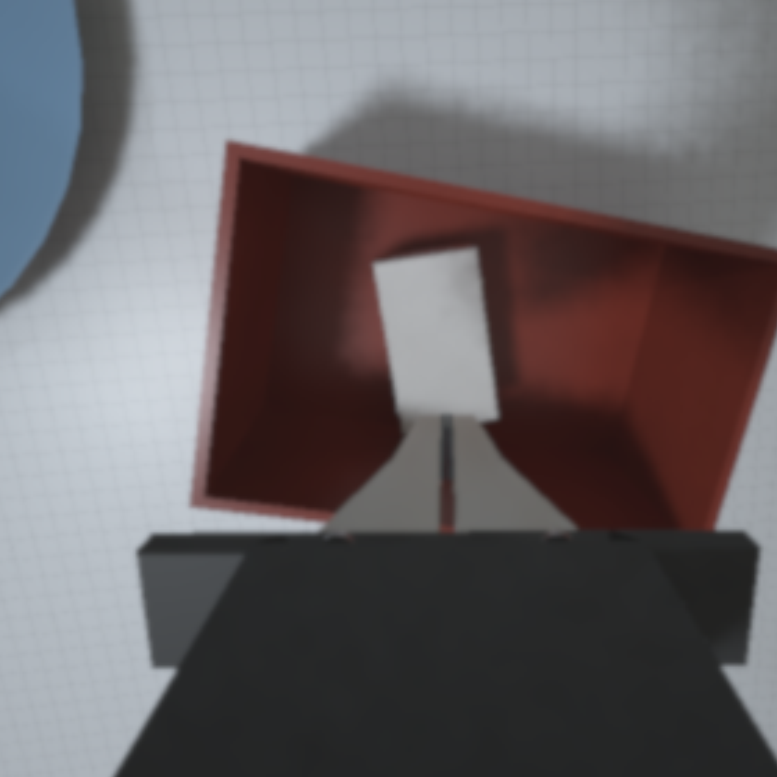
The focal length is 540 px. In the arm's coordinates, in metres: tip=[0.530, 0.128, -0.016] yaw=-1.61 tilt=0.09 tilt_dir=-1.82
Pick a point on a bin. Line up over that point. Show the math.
Bin: at (570, 342)
Where the gripper would land: (436, 373)
Gap right in the image ≈ 0.062 m
Gap up in the image ≈ 0.004 m
Image right, in the arm's axes = (cos(yaw), sin(yaw)) = (cos(-1.61), sin(-1.61)) = (-0.039, -0.999)
Image up, in the arm's axes = (-sin(yaw), cos(yaw)) = (0.999, -0.039)
Move = gap right × image right + gap up × image up = 0.062 × (-0.039, -0.999) + 0.004 × (0.999, -0.039) = (0.002, -0.062) m
Target = tip + move = (0.530, 0.128) + (0.002, -0.062) = (0.532, 0.066) m
Distance to move = √(0.002² + (-0.062)²) = 0.062 m
Lined up before moving (within 0.02 m)? 0.062 ≥ 0.02, so no
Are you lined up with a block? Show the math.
Block: at (437, 334)
Where the gripper would land: (436, 373)
Gap right in the image ≈ 0.000 m
Gap up in the image ≈ 0.016 m
Image right, in the arm's axes = (cos(yaw), sin(yaw)) = (cos(-1.61), sin(-1.61)) = (-0.039, -0.999)
Image up, in the arm's axes = (-sin(yaw), cos(yaw)) = (0.999, -0.039)
Move = gap right × image right + gap up × image up = 0.000 × (-0.039, -0.999) + 0.016 × (0.999, -0.039) = (0.016, -0.001) m
Target = tip + move = (0.530, 0.128) + (0.016, -0.001) = (0.546, 0.127) m
Distance to move = √(0.016² + (-0.001)²) = 0.016 m
Lined up (within 0.02 m)? 0.016 < 0.02, so yes
